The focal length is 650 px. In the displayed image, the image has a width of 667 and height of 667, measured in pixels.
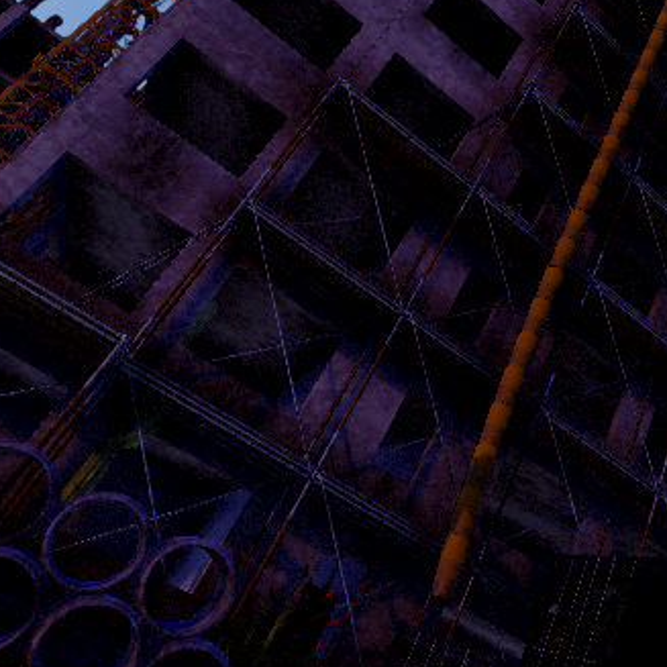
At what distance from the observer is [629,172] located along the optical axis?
58.2 ft

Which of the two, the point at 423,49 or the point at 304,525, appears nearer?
the point at 304,525

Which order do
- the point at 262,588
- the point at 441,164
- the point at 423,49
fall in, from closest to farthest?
the point at 262,588
the point at 441,164
the point at 423,49

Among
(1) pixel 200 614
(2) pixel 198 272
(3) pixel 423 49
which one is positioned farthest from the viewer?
(3) pixel 423 49

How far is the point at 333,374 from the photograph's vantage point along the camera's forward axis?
15.3 m

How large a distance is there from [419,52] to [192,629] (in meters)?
15.9

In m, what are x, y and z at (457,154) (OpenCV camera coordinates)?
(3.59, -5.07, 18.06)

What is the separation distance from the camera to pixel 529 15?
806 inches

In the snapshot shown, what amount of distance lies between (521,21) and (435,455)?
14.3 meters

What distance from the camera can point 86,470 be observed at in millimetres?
13256

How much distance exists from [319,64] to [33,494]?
1476 centimetres

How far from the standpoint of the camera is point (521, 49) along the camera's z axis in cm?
1995

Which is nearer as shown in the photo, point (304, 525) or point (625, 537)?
point (304, 525)

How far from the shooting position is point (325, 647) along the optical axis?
1753cm

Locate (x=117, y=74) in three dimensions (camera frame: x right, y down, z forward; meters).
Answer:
(-4.55, -5.70, 15.50)

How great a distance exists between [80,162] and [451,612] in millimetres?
16116

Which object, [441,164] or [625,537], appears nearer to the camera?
[441,164]

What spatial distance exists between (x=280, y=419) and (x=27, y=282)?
224 inches

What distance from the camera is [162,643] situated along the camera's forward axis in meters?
8.87

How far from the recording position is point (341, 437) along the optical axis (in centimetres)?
1494

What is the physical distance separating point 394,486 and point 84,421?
6.49m

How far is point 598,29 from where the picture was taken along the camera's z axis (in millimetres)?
18868

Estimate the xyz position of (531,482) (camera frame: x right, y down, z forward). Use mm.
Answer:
(6041, 4508, 18997)
